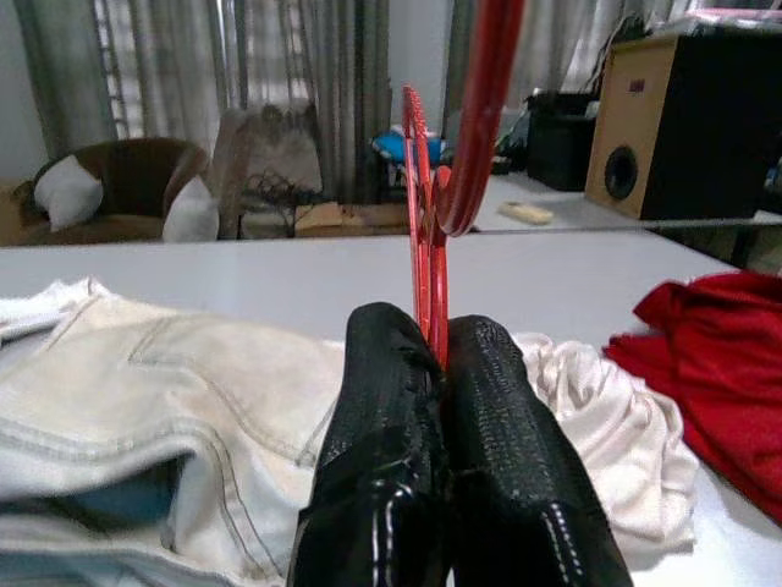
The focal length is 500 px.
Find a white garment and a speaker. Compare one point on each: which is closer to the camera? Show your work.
White garment: at (623, 427), depth ≈ 32.9 cm
Speaker: at (688, 127), depth ≈ 90.5 cm
Depths: 32.9 < 90.5
Closer: white garment
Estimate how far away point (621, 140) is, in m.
1.010
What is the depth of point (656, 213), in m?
0.967
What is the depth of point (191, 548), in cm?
21.8
